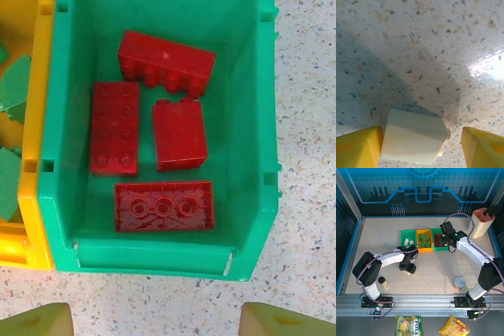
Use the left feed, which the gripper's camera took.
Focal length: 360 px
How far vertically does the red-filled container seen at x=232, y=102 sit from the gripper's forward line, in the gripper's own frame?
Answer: 0.017 m up
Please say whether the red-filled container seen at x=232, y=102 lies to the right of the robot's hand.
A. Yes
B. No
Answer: A.
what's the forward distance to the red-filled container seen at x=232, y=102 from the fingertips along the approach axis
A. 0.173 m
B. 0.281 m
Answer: A.
